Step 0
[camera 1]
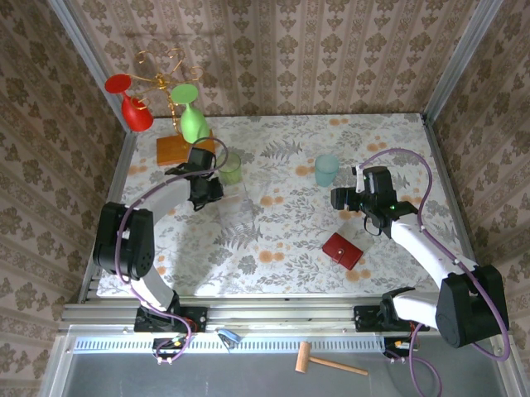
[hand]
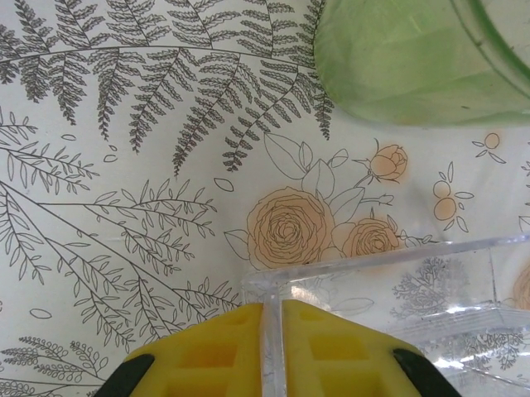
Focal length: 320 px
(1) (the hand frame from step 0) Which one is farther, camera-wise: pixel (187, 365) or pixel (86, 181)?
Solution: pixel (86, 181)
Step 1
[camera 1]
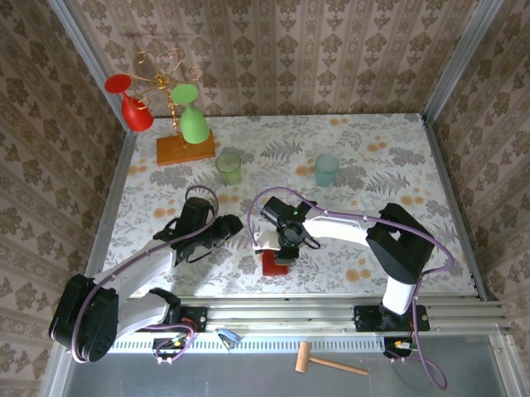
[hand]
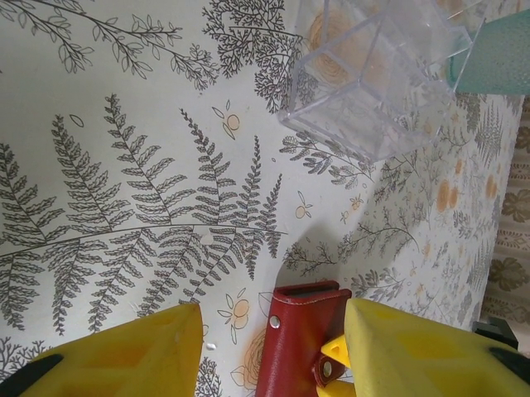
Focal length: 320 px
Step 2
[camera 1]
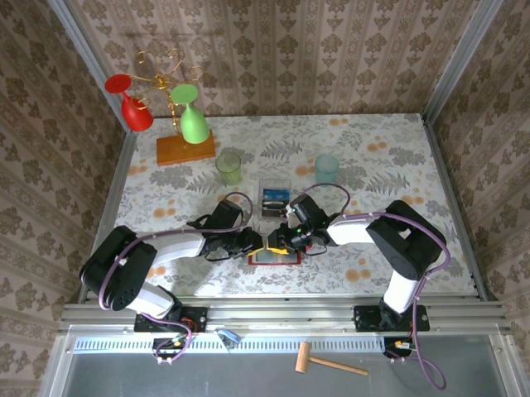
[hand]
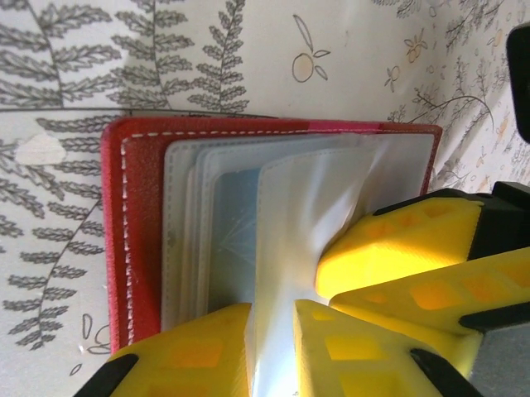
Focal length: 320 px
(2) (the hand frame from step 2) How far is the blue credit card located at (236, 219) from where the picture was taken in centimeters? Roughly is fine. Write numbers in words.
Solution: nine centimetres
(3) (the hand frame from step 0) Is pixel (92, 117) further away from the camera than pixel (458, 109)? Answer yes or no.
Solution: yes
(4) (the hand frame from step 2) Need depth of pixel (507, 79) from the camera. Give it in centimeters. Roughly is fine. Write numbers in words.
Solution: twenty-two centimetres
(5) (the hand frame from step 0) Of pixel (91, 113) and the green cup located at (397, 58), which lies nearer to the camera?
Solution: the green cup located at (397, 58)
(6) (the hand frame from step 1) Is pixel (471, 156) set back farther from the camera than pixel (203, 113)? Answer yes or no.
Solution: yes
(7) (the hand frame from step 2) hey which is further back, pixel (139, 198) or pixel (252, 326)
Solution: pixel (252, 326)
